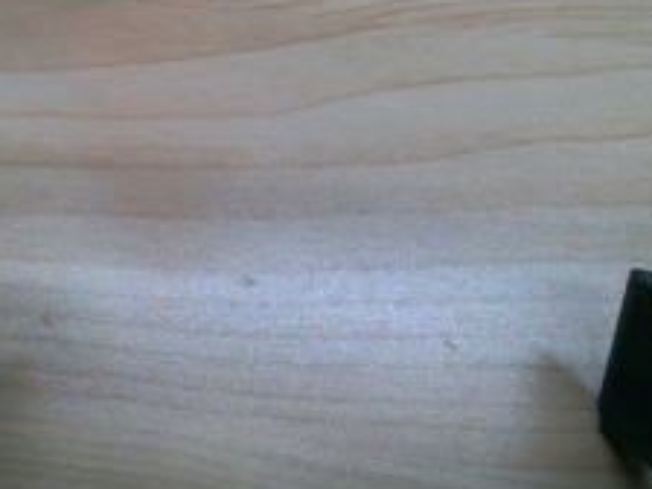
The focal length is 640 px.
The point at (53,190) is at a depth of 107 mm.
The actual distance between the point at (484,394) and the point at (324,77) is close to 66 mm.
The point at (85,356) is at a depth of 94 mm.
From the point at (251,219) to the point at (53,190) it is 35 mm.
